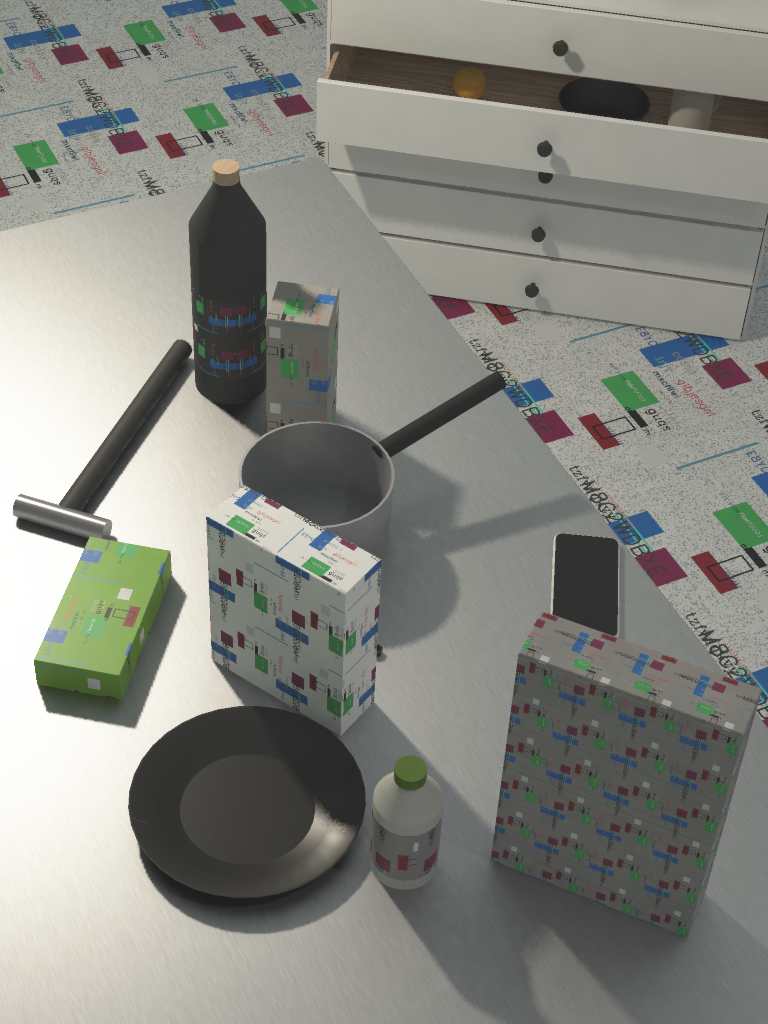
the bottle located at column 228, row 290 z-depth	2.12 meters
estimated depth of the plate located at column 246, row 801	1.82 meters
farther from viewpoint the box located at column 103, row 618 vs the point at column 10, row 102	the point at column 10, row 102
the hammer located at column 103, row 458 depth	2.13 meters
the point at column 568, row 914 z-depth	1.74 meters
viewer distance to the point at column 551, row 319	3.67 meters
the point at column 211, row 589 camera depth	1.87 meters
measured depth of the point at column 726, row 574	3.19 meters
